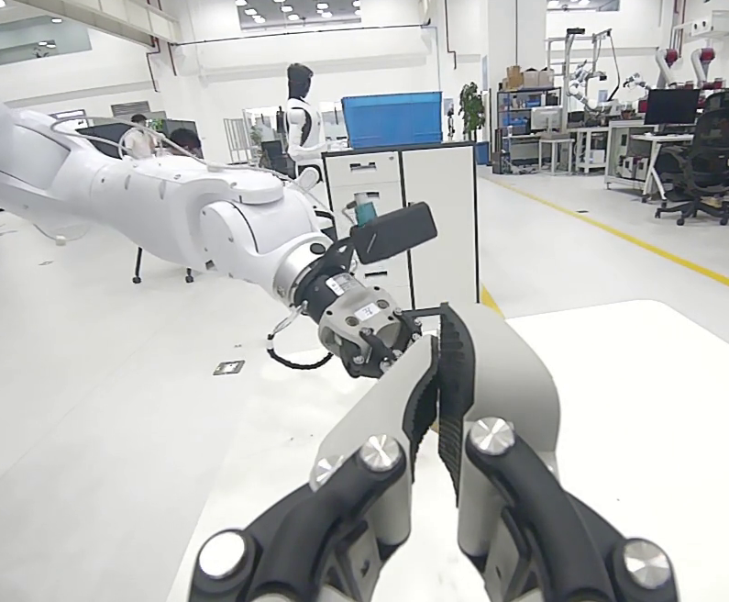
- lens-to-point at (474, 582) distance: 0.9 feet
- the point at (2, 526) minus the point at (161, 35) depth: -16.3 feet
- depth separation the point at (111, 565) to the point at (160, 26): 17.5 feet
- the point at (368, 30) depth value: 20.3 feet
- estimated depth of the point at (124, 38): 20.1 feet
